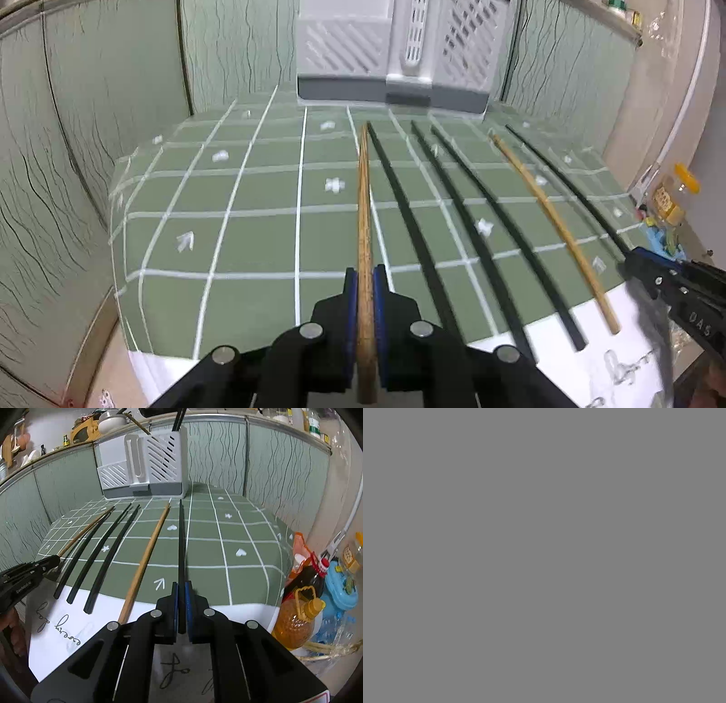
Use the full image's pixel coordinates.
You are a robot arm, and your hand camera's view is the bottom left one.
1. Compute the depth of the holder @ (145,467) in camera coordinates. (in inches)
10.9 inches
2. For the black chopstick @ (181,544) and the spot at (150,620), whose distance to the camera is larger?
The black chopstick @ (181,544)
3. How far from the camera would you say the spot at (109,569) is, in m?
0.161 metres
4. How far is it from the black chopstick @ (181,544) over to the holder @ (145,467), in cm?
22.9 centimetres
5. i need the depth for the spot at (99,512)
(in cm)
30.0 centimetres
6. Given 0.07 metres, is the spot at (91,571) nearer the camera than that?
No
